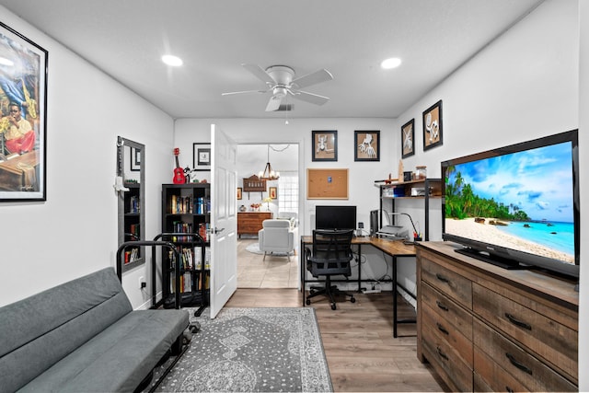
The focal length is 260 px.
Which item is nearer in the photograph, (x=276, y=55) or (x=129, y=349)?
(x=129, y=349)

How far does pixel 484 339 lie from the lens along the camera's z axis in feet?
4.62

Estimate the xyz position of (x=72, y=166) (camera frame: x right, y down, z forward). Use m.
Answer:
(-1.77, -0.24, 2.10)

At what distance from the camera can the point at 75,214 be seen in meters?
2.12

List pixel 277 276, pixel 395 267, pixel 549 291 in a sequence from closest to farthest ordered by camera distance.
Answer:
pixel 549 291 < pixel 395 267 < pixel 277 276

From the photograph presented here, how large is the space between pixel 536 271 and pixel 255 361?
6.52 feet

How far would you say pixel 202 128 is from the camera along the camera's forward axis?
3.84 metres

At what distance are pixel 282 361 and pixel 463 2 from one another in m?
2.78

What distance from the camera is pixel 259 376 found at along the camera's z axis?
1.97m

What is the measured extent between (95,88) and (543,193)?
10.7ft

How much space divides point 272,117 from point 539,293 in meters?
3.38

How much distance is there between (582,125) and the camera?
0.65m

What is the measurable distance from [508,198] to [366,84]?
68.3 inches

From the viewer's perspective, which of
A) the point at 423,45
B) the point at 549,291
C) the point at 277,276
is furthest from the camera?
the point at 277,276

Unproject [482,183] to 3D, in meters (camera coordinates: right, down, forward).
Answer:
(1.17, -0.08, 1.65)

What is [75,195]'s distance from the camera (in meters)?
2.12

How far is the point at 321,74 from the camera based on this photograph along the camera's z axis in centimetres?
198

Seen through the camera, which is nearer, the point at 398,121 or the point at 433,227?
the point at 433,227

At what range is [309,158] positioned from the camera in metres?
3.83

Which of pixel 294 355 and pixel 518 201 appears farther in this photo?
pixel 294 355

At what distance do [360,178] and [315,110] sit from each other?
1.16 meters

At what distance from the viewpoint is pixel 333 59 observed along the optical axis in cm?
220

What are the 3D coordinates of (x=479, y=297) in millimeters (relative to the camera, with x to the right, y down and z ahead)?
(1014, 554, 1443)
